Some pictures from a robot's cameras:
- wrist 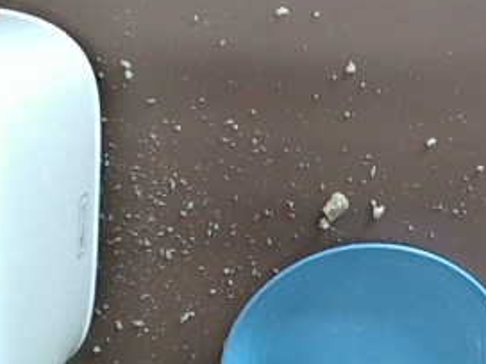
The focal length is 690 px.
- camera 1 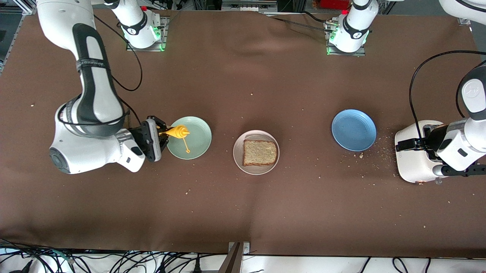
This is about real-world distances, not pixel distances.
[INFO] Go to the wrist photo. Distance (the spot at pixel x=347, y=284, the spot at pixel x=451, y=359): 3.6 inches.
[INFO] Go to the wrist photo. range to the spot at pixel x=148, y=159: 17.7 inches.
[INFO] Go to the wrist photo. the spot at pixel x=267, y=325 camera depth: 18.2 inches.
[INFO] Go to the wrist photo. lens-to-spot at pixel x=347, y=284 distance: 17.8 inches.
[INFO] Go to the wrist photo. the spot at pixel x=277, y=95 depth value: 17.0 inches.
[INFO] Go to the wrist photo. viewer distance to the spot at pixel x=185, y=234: 18.2 inches.
